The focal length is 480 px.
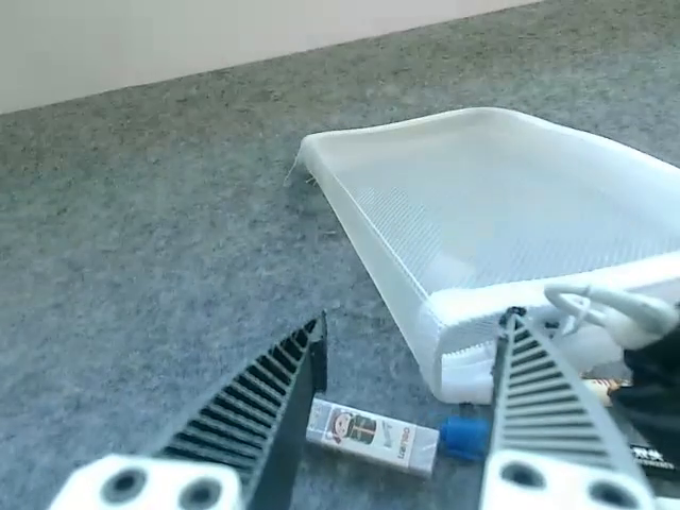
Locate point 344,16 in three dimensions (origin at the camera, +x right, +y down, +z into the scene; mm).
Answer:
(4, -207, 416)

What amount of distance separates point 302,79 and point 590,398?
357mm

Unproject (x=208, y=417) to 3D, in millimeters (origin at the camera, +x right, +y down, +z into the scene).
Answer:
(-26, 31, 93)

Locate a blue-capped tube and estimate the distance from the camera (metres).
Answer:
(464,438), 0.188 metres

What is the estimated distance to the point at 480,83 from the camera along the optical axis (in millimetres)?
364

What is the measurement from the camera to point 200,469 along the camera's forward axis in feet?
0.249

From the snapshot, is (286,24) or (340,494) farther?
(286,24)

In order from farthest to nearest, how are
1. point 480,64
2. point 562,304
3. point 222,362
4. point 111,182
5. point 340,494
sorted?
1. point 480,64
2. point 111,182
3. point 222,362
4. point 340,494
5. point 562,304

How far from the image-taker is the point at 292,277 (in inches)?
10.29

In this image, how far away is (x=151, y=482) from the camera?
0.239ft

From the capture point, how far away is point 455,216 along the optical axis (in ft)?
0.861

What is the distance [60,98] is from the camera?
416 mm

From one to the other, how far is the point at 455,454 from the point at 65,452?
6.61 inches

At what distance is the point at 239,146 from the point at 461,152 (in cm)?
15.6

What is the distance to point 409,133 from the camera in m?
0.319

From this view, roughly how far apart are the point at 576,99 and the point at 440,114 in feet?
0.327

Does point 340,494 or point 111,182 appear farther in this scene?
point 111,182

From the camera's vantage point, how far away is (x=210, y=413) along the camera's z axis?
0.309 feet
